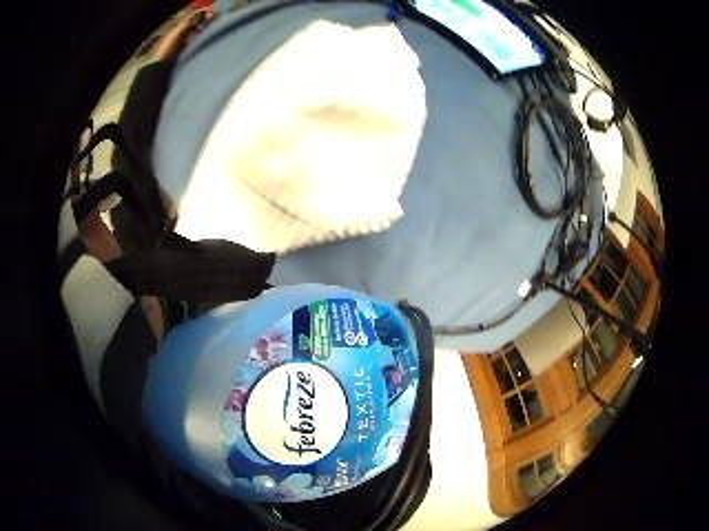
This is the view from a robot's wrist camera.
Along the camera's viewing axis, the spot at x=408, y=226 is 161 millimeters out.
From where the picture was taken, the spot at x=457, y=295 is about 210 millimeters away.
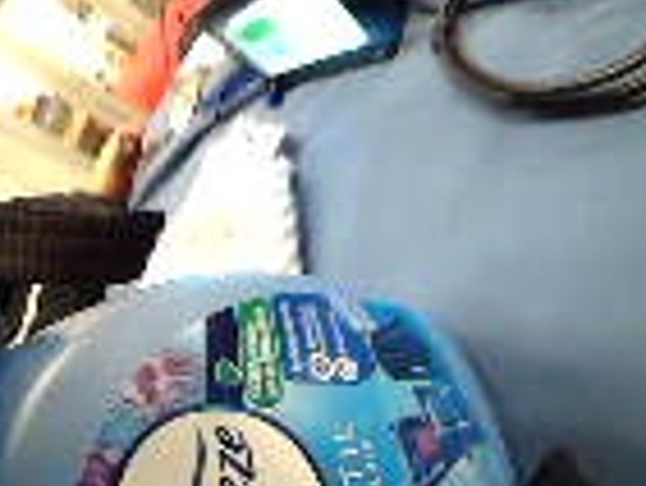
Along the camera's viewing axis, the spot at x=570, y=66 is 118 millimeters out.
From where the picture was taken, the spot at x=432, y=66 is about 175 millimeters away.
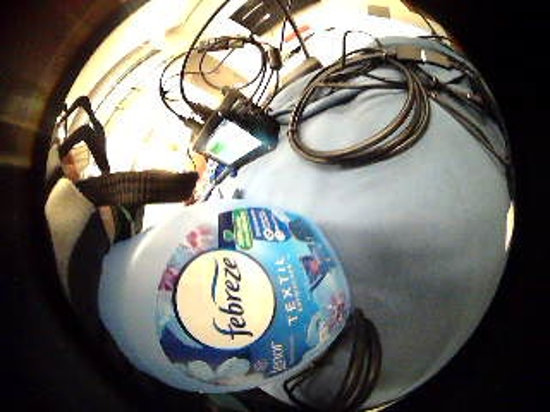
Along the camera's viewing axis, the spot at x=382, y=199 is 73 millimeters out.
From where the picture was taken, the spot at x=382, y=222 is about 69 millimeters away.
